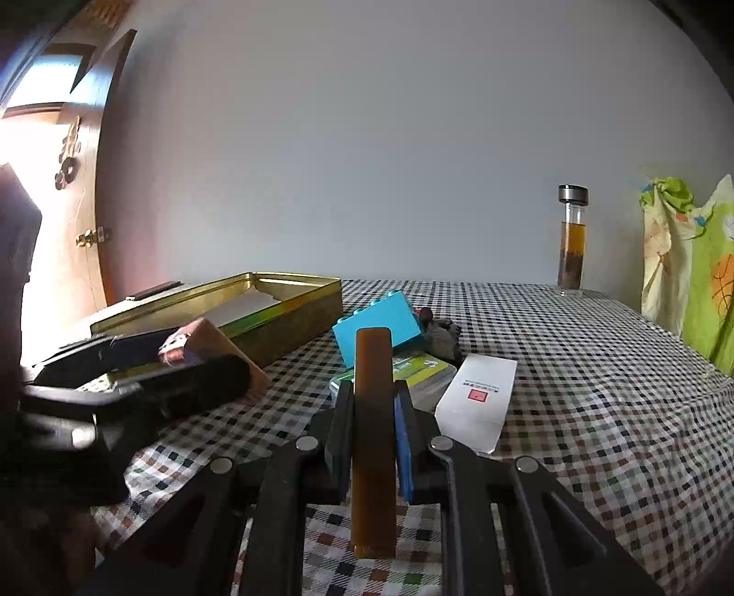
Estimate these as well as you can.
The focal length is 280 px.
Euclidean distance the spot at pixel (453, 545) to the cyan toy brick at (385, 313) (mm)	175
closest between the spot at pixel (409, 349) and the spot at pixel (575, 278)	spot at pixel (409, 349)
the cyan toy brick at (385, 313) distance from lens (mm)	211
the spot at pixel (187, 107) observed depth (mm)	523
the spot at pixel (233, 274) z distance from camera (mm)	656
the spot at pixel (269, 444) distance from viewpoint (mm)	151
